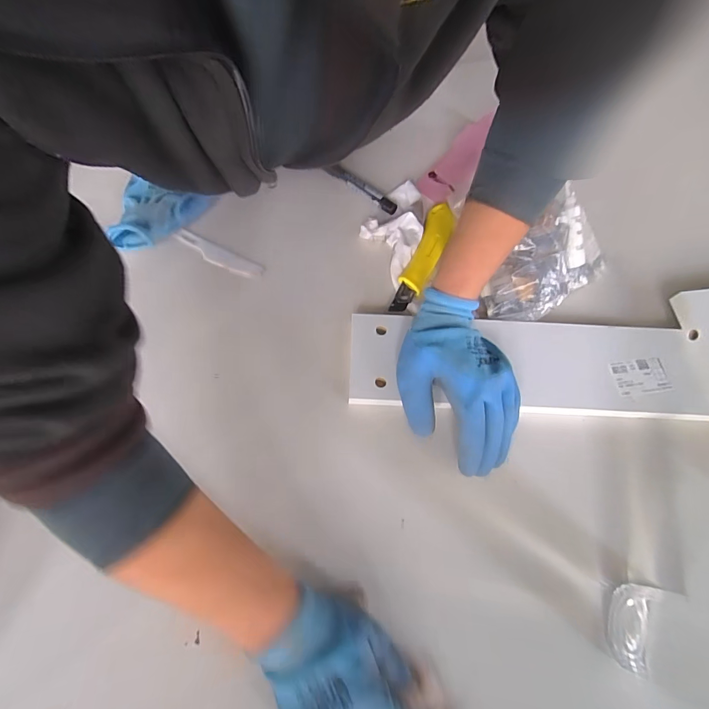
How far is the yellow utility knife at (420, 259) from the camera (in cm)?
44.8
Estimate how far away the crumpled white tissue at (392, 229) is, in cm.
46.0
